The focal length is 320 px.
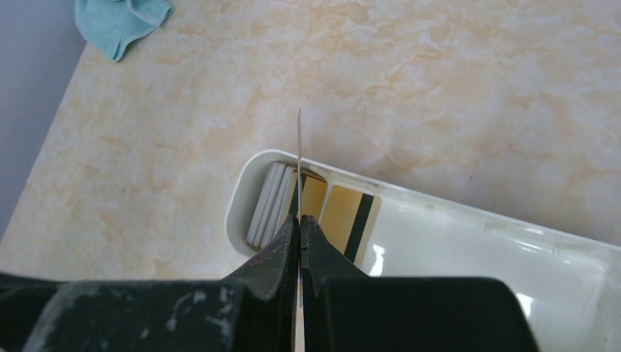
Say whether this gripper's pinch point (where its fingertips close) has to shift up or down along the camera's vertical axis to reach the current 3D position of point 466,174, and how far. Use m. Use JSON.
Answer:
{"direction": "up", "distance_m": 0.024}

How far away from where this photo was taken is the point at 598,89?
290 mm

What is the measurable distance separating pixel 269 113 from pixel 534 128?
0.285 m

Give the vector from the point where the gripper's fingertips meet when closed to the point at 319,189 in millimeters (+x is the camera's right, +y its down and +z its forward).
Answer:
(13, -8, 191)

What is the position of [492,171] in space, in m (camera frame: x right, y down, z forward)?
(0.176, -0.007, 0.305)

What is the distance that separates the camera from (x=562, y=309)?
0.265m

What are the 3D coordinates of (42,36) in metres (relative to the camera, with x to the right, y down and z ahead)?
(-0.447, -0.235, 0.521)

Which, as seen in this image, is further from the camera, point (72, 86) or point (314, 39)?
point (72, 86)

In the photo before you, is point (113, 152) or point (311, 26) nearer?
point (311, 26)

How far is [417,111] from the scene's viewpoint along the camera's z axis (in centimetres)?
33.9

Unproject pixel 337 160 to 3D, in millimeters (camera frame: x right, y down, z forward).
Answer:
(30, -20, 356)

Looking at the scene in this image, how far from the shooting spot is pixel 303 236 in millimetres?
114

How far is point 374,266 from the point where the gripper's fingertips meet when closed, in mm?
196

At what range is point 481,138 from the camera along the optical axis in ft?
1.028

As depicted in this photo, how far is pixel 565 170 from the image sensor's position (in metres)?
0.285

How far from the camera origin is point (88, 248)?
17.58 inches

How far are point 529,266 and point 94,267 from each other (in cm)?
52.1

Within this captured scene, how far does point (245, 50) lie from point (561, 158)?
382 millimetres

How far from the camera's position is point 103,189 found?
1.511 feet

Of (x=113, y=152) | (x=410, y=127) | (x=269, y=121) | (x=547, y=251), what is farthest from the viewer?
(x=113, y=152)

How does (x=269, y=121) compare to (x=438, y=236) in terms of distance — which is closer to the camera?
(x=438, y=236)

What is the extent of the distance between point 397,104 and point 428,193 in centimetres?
10.3

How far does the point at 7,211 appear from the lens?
522 mm

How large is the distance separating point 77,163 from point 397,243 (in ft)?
1.607

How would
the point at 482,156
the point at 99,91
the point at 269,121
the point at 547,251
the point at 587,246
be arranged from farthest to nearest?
1. the point at 99,91
2. the point at 269,121
3. the point at 482,156
4. the point at 547,251
5. the point at 587,246

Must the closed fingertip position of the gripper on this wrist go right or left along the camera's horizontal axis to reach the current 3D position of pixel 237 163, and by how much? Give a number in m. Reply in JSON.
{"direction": "left", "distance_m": 0.088}

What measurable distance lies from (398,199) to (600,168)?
0.176 m
